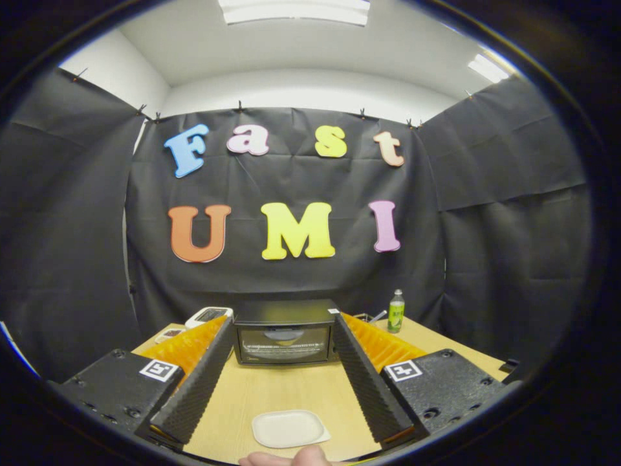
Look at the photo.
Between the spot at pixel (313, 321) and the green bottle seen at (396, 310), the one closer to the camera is the spot at pixel (313, 321).
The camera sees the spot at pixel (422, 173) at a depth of 114.7 centimetres.
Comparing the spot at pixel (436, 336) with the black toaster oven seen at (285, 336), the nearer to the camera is the black toaster oven seen at (285, 336).
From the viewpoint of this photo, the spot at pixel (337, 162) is 108.2 centimetres away.
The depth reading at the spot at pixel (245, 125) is 98.1 centimetres.
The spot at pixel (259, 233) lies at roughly 91.8 centimetres from the camera.
